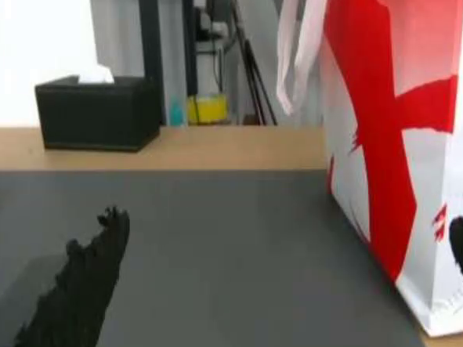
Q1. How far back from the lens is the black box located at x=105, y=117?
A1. 71.8cm

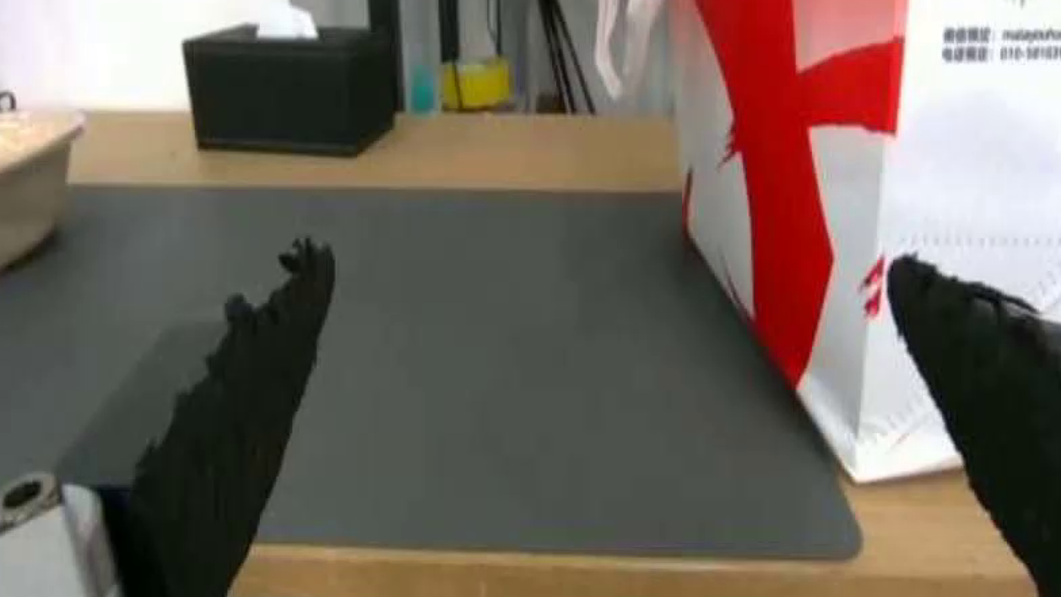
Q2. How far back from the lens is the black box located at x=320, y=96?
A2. 72.3cm

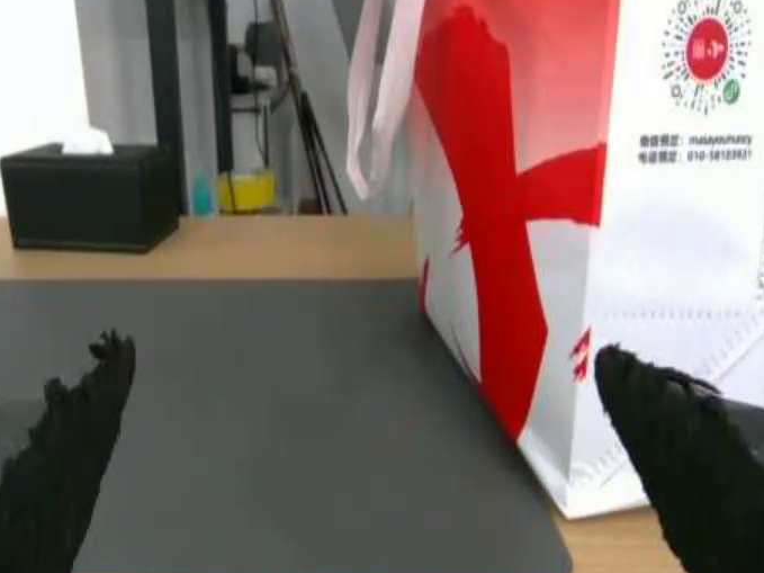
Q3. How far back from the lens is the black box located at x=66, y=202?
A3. 72.5cm

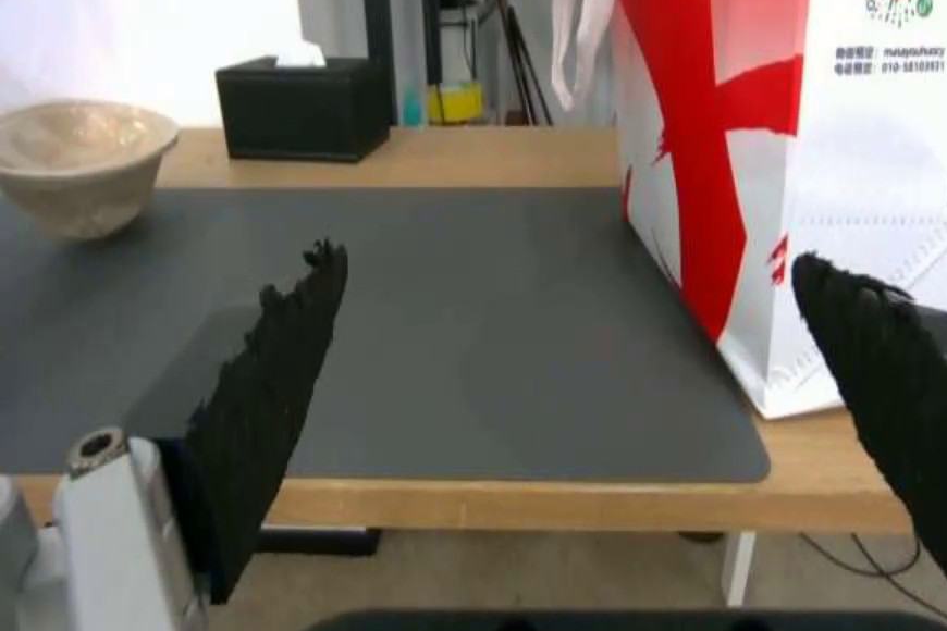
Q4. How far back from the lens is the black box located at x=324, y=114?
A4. 71.6cm

